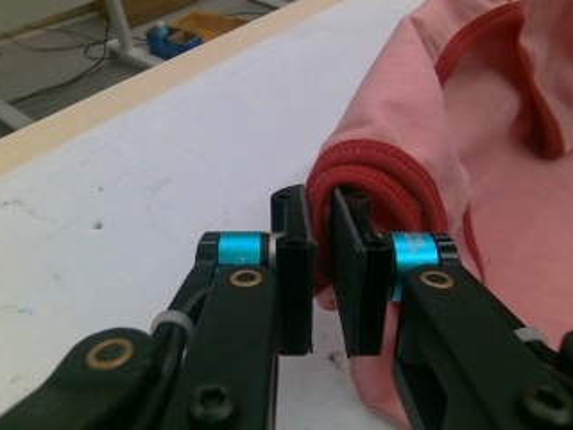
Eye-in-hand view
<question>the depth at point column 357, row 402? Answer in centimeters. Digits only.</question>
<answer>16.3</answer>
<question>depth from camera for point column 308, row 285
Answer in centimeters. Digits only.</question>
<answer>8.3</answer>
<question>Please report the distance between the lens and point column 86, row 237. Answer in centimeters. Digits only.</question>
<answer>22.4</answer>
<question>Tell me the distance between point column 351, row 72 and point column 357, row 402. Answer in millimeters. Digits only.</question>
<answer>283</answer>
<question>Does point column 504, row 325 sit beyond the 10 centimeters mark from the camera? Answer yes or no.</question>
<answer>No</answer>
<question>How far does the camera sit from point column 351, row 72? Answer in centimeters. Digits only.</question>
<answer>35.2</answer>
